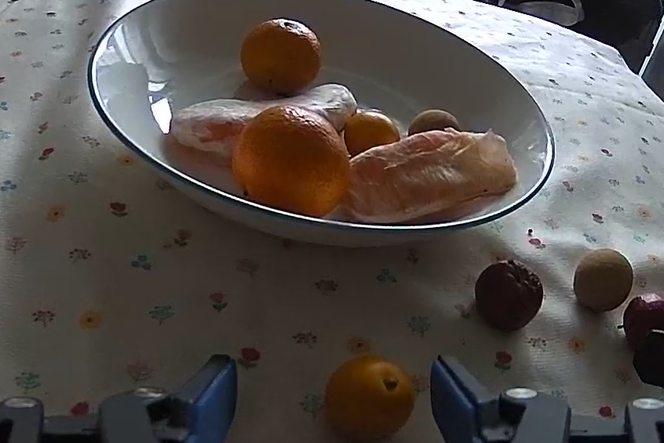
- How far should the jaws open to grab the dark red fruit located at (508, 295)? Round it.
- 1 inch
- closer one? the white bowl / the tan round fruit located at (603, 280)
- The tan round fruit
- Along the viewing direction, how far away is the dark red fruit located at (508, 295)? Round it.
- 8 inches
